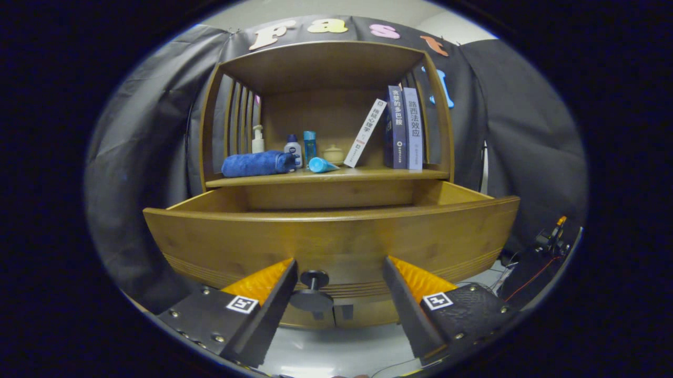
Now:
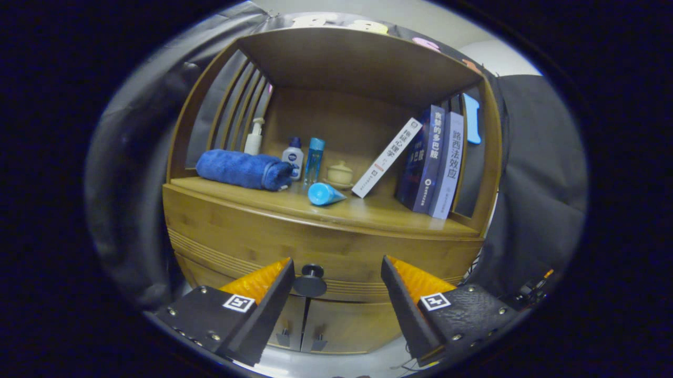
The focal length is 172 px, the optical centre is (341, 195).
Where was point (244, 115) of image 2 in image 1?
[245, 125]
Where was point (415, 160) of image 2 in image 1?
[388, 130]
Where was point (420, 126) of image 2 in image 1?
[385, 103]
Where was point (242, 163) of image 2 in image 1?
[258, 158]
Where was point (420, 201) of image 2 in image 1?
[397, 160]
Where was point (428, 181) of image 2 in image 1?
[399, 143]
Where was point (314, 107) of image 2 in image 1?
[298, 107]
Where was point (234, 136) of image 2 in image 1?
[242, 143]
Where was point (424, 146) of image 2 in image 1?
[390, 118]
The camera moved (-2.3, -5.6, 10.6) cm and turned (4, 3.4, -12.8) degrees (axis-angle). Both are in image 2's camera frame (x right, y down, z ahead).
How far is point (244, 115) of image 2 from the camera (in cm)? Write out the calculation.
Same point in image 1: (245, 125)
Lens distortion: too large to triangulate
Estimated depth: about 36.3 cm
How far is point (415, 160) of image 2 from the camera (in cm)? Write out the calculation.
Same point in image 1: (388, 130)
Lens distortion: too large to triangulate
Estimated depth: about 37.7 cm
